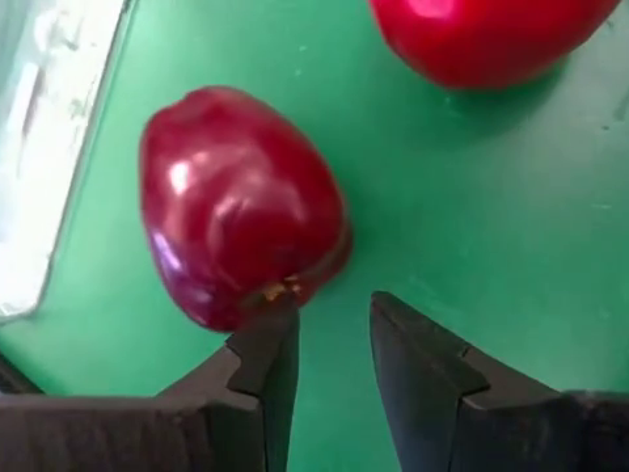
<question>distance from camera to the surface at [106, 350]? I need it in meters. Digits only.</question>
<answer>0.22</answer>
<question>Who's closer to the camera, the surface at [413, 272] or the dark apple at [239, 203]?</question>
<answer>dark apple at [239, 203]</answer>
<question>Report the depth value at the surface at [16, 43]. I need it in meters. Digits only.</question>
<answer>0.24</answer>
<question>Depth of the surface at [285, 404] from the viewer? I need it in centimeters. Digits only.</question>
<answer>8</answer>
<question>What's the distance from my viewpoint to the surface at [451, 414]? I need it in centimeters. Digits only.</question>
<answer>6</answer>
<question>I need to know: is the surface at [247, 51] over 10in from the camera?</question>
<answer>No</answer>
